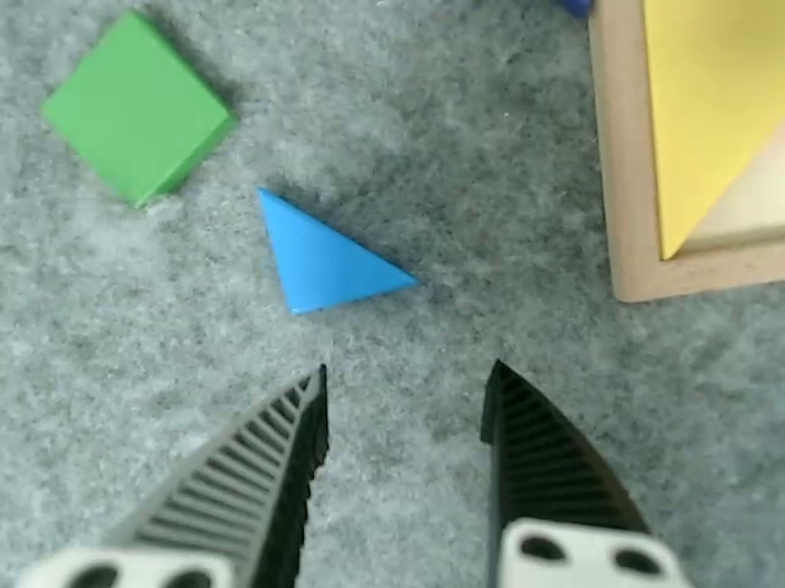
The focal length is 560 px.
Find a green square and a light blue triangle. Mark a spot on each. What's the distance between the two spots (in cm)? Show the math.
Green square: pixel (135, 110), depth ≈ 13.5 cm
Light blue triangle: pixel (325, 270), depth ≈ 14.2 cm
Offset across the image ≈ 5.9 cm
Depth offset = 14.2 - 13.5 = 0.7 cm
Straight-line distance = sqrt(offset across the image^2 + depth offset^2) = sqrt(5.9^2 + 0.7^2) = 5.9 cm
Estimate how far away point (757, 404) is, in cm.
15.3
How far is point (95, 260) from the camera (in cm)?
15.1
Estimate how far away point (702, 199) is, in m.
0.132
